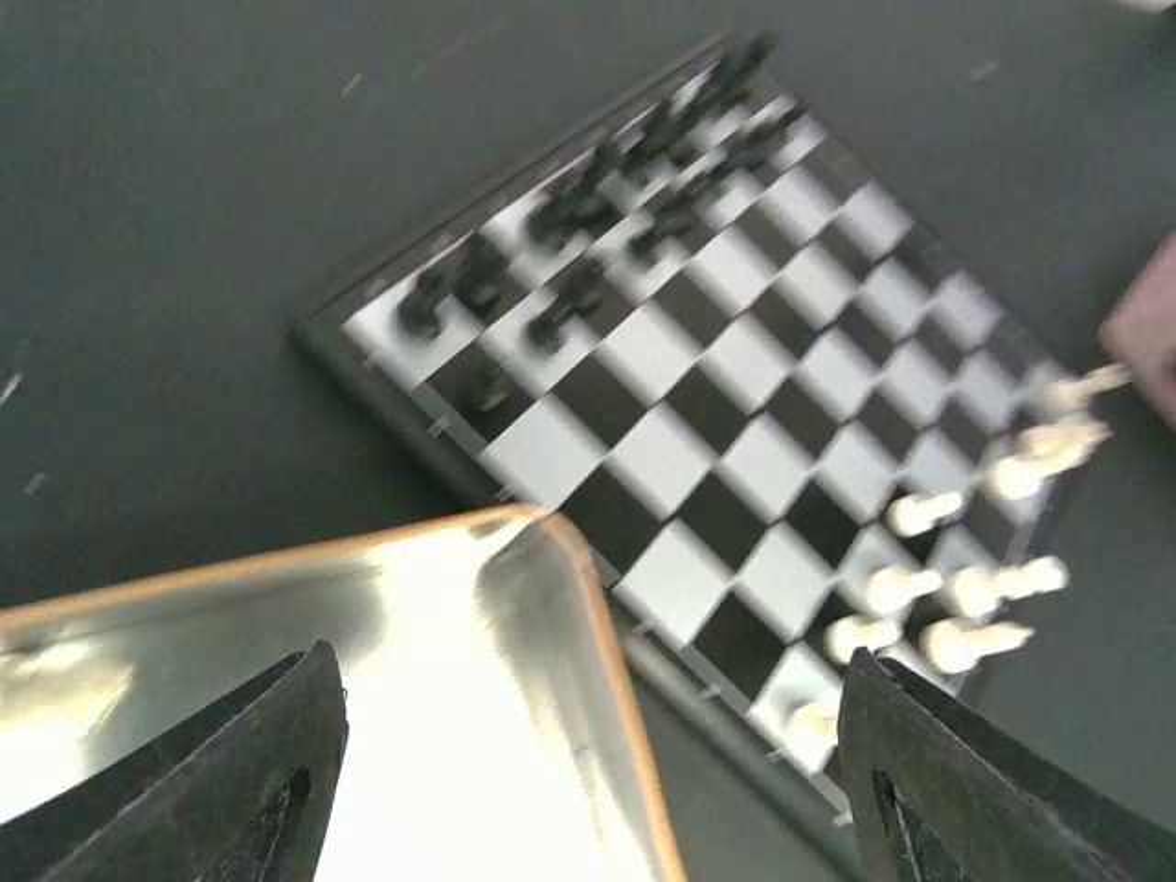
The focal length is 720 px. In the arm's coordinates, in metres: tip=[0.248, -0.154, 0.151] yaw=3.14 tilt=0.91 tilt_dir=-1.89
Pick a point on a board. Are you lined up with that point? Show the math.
Board: at (805, 368)
Spot straight below the gripper: (425, 722)
Offset right in the image ≈ 0.145 m
Offset up in the image ≈ 0.144 m
Image right, in the arm's axes = (cos(yaw), sin(yaw)) = (cos(3.14), sin(3.14)) = (-1.000, 0.002)
Image up, in the arm's axes = (-sin(yaw), cos(yaw)) = (-0.002, -1.000)
Move = offset right × image right + offset up × image up = 0.145 × (-1.000, 0.002) + 0.144 × (-0.002, -1.000) = (-0.145, -0.144) m
Goal = tip + move = (0.248, -0.154) + (-0.145, -0.144) = (0.103, -0.298) m
Length of the move = √((-0.145)² + (-0.144)²) = 0.204 m
Lined up (within 0.02 m)? 0.204 ≥ 0.02, so no
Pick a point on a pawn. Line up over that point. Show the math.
Pawn: at (952, 644)
Spot straight below the gripper: (425, 722)
Offset right in the image ≈ 0.194 m
Offset up in the image ≈ 0.030 m
Image right, in the arm's axes = (cos(yaw), sin(yaw)) = (cos(3.14), sin(3.14)) = (-1.000, 0.002)
Image up, in the arm's axes = (-sin(yaw), cos(yaw)) = (-0.002, -1.000)
Move = offset right × image right + offset up × image up = 0.194 × (-1.000, 0.002) + 0.030 × (-0.002, -1.000) = (-0.194, -0.030) m
Goal = tip + move = (0.248, -0.154) + (-0.194, -0.030) = (0.054, -0.184) m
Length of the move = √((-0.194)² + (-0.030)²) = 0.196 m
Already lined up (within 0.02 m)? 0.196 ≥ 0.02, so no
